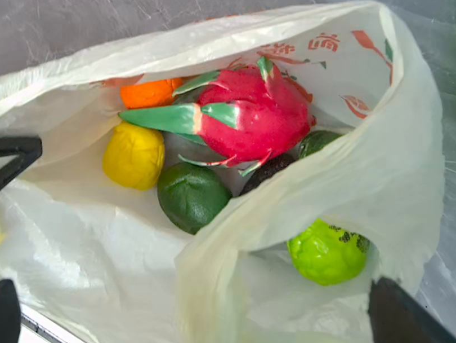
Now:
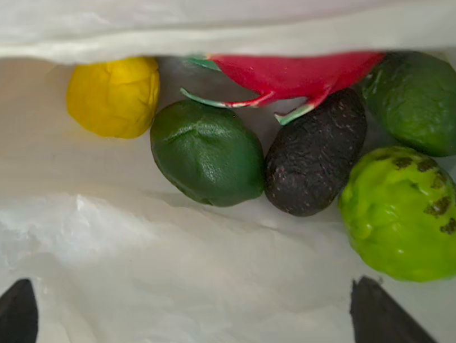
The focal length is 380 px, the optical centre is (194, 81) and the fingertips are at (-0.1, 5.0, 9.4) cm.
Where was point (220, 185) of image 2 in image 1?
[202, 217]
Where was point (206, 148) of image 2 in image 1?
[193, 192]
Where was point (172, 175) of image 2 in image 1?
[170, 212]
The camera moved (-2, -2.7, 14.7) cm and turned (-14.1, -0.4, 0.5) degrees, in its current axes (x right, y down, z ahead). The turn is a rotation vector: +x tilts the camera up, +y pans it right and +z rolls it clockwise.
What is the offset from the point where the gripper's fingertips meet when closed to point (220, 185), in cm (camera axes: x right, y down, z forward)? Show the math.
Same point in image 1: (202, 217)
Lens distortion: small, but non-square pixels can throw off triangulation
Estimated depth ~ 25.0 cm
Right of the camera ~ 1.7 cm
Down from the camera ~ 6.4 cm
Offset = (right, down, depth) - fingertips = (1.7, 6.4, 25.0) - (-0.1, 5.0, 9.4) = (1.8, 1.4, 15.6) cm
Between the fingers? no
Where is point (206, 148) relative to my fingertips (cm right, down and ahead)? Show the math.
Same point in image 1: (193, 192)
Lens distortion: small, but non-square pixels can throw off triangulation
Estimated depth ~ 24.8 cm
Right of the camera ~ 0.8 cm
Down from the camera ~ 4.1 cm
Offset = (right, down, depth) - fingertips = (0.8, 4.1, 24.8) - (-0.1, 5.0, 9.4) = (0.9, -0.9, 15.4) cm
Between the fingers? no
